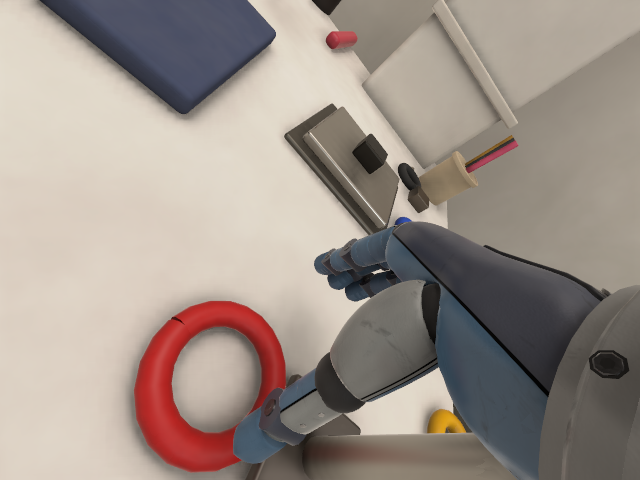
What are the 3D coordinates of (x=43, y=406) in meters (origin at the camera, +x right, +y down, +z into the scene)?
(-0.112, 0.068, 0.116)

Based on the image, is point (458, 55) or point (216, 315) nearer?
point (216, 315)

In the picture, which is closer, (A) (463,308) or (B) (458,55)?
(A) (463,308)

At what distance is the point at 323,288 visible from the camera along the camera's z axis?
0.262 meters

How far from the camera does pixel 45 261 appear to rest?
13.6cm

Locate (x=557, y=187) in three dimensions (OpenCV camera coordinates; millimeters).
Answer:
(849, -188, 1019)

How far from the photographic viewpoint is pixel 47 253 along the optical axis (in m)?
0.137

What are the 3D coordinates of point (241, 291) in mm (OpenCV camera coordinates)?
(-55, 36, 201)

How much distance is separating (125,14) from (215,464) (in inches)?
11.75

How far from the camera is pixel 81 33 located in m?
0.200

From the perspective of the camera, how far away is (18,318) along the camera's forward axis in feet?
0.398

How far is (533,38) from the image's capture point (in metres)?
0.505

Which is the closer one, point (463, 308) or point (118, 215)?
point (463, 308)

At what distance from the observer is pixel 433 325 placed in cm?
7.3

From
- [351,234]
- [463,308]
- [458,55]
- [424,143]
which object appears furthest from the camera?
[424,143]

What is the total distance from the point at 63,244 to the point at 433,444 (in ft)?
0.652

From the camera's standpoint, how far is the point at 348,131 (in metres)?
0.407

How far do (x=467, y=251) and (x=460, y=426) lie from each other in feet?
0.985

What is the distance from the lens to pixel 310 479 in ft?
0.549

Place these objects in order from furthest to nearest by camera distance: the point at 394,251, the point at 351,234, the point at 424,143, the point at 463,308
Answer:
the point at 424,143 > the point at 351,234 > the point at 394,251 > the point at 463,308

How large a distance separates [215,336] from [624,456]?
0.177m

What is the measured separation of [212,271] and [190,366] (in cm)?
6.0

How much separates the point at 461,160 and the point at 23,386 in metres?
0.664
